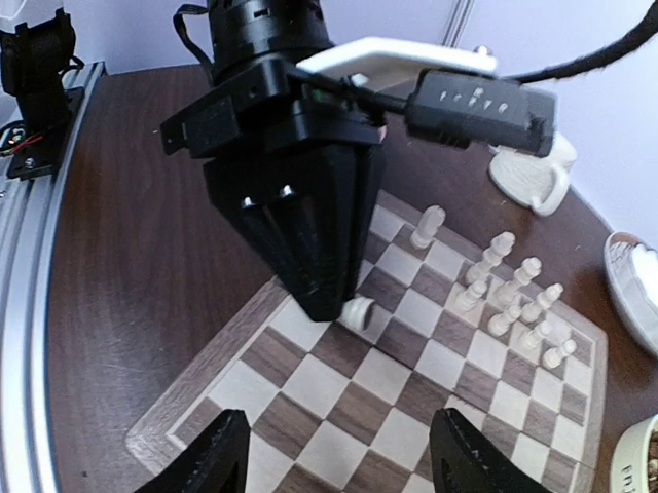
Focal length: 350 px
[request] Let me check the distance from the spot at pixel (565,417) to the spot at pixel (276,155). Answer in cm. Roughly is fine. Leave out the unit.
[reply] 27
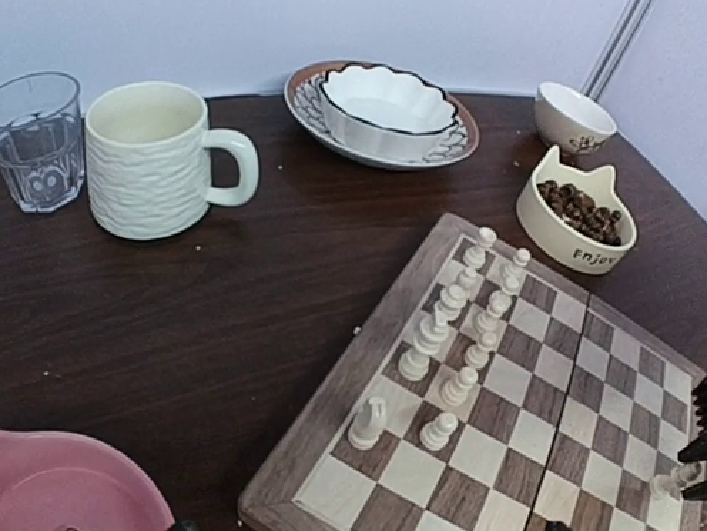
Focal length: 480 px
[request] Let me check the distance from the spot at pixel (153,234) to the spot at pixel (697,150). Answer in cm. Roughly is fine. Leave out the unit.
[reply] 80
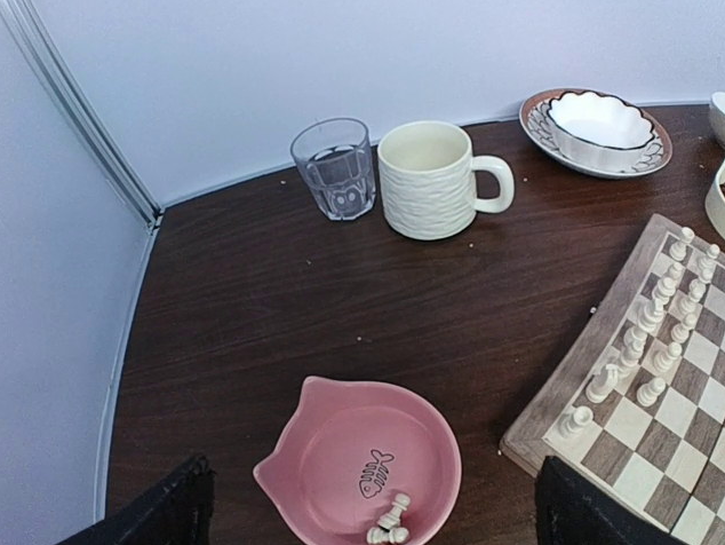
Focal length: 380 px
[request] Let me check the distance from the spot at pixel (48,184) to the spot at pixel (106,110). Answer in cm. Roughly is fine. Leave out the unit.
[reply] 14
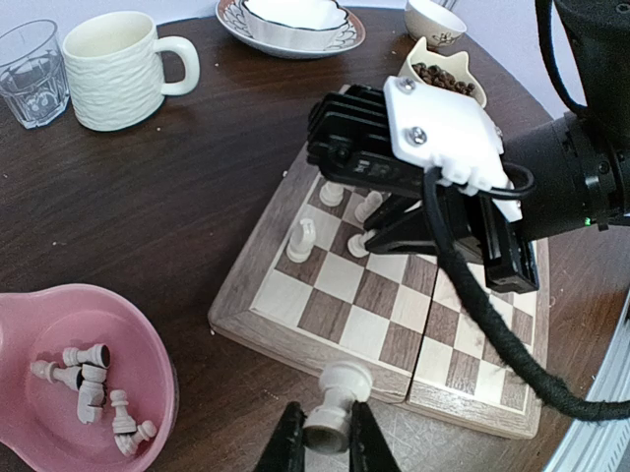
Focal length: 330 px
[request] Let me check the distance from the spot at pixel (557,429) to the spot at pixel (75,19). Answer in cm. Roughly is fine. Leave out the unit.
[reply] 75
